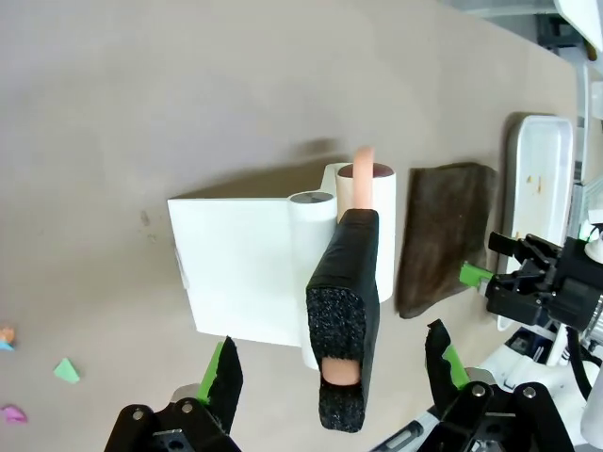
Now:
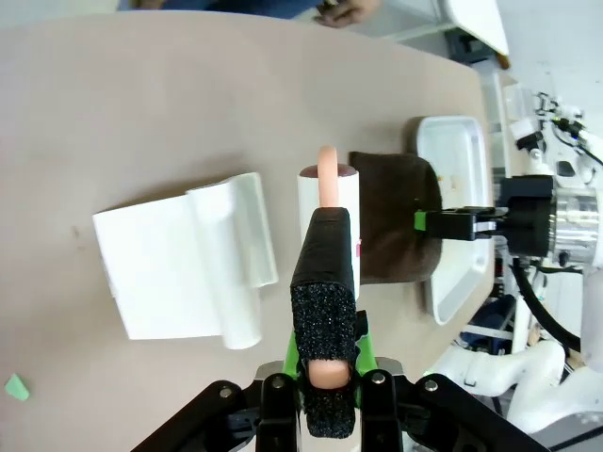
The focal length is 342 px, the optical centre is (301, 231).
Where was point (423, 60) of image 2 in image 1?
[529, 51]
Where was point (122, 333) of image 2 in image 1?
[188, 323]
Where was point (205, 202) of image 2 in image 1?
[308, 219]
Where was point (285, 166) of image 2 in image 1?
[384, 156]
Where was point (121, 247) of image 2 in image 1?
[198, 240]
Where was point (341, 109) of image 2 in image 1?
[447, 98]
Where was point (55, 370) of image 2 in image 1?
[111, 356]
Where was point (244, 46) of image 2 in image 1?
[353, 16]
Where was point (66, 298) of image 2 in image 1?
[131, 287]
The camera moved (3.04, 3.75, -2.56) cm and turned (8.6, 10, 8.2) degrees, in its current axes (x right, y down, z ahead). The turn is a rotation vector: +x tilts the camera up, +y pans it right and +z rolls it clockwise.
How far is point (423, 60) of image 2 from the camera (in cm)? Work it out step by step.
Match in image 1: (529, 51)
Lens distortion: too large to triangulate
Depth ≈ 53.4 cm
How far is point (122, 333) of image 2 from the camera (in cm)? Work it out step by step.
Match in image 1: (188, 323)
Lens distortion: too large to triangulate
Depth ≈ 23.8 cm
